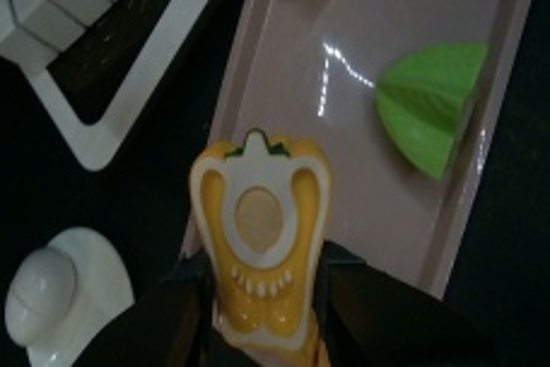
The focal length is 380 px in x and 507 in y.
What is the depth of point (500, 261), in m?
0.203
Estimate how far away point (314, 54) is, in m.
0.238
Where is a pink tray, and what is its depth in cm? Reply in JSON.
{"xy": [309, 56], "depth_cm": 23.9}
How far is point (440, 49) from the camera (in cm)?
19.7
